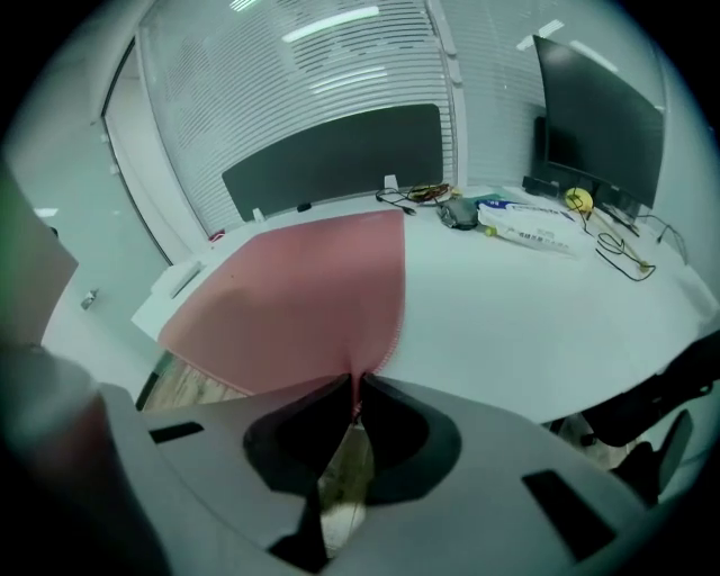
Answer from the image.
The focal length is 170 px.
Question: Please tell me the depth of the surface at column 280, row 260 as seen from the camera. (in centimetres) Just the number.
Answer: 26.9

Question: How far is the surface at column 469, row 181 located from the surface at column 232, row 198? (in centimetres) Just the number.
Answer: 88.3

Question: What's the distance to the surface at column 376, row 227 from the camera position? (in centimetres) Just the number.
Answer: 28.4

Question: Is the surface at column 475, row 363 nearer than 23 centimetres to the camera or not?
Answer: yes

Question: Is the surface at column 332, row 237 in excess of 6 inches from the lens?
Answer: yes

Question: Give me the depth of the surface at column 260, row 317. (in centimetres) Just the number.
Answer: 17.6

